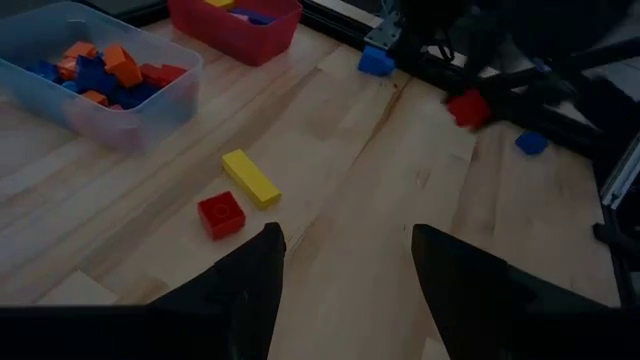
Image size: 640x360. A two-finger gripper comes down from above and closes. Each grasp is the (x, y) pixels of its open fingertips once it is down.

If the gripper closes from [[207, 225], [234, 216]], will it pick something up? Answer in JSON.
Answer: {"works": false, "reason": "too_narrow"}

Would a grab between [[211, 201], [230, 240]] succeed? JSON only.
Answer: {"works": true}

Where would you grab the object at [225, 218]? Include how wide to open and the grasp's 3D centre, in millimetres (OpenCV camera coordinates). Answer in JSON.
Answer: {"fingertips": [[192, 233], [247, 209]], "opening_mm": 55, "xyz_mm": [-95, 35, 302]}

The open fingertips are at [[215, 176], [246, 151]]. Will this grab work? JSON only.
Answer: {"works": true}

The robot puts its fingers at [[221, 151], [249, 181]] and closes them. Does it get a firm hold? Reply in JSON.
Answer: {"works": false, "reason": "finger_hits_object"}

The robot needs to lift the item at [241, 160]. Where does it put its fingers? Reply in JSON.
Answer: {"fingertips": [[231, 191], [266, 171]]}

